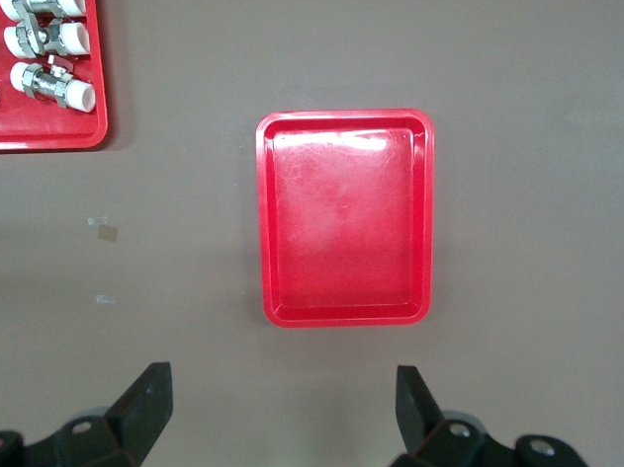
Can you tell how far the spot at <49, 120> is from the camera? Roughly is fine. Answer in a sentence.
As far as I can tell, the spot at <49, 120> is 59 cm from the camera.
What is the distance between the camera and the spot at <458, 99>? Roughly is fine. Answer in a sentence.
From the viewpoint of this photo, the spot at <458, 99> is 58 cm away.
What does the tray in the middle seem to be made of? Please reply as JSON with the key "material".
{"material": "plastic"}
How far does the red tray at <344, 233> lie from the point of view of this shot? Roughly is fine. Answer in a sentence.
Seen from the camera, the red tray at <344, 233> lies at a depth of 61 cm.
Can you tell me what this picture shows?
An overhead view of a grey surface with an empty red tray in the middle, part of another red tray holding metal fittings with white ends at the top left, and two black gripper fingers at the bottom.
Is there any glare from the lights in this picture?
Yes, a bright white reflection shows near the top of the central tray.
